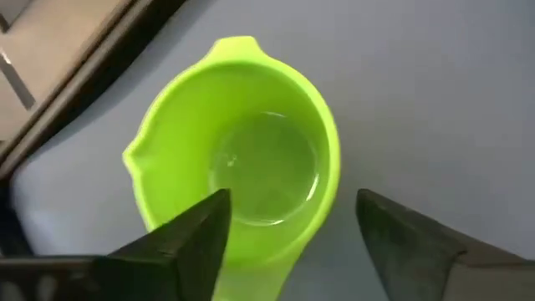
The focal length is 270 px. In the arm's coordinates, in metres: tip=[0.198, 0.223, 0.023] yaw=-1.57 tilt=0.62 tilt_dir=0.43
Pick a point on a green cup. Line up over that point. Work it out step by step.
Green cup: at (236, 134)
Where the gripper would land: (306, 202)
Gap right in the image ≈ -0.036 m
Gap up in the image ≈ 0.037 m
Image right, in the arm's axes = (cos(yaw), sin(yaw)) = (cos(-1.57), sin(-1.57)) = (0.001, -1.000)
Image up, in the arm's axes = (-sin(yaw), cos(yaw)) = (1.000, 0.001)
Move = gap right × image right + gap up × image up = -0.036 × (0.001, -1.000) + 0.037 × (1.000, 0.001) = (0.037, 0.036) m
New position = tip + move = (0.198, 0.223) + (0.037, 0.036) = (0.235, 0.259) m
Length of the move = √(0.037² + 0.036²) = 0.052 m
Lined up to begin with (within 0.02 m)? 0.052 ≥ 0.02, so no
